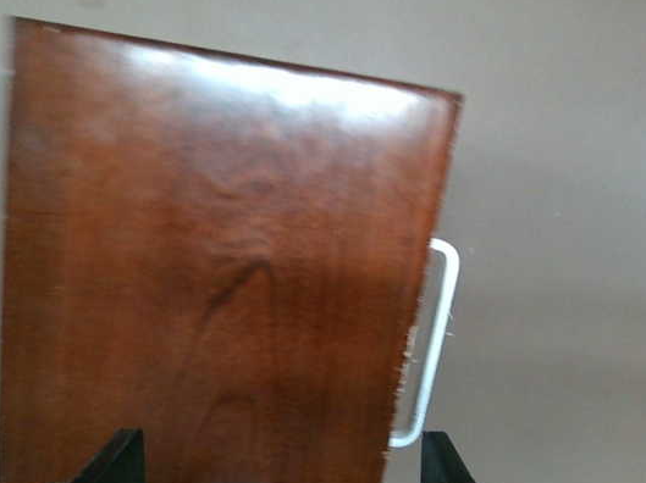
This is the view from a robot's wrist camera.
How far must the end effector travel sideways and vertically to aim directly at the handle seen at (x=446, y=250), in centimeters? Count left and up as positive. (-10.7, 5.5)
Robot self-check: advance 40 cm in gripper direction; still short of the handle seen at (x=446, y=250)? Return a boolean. false
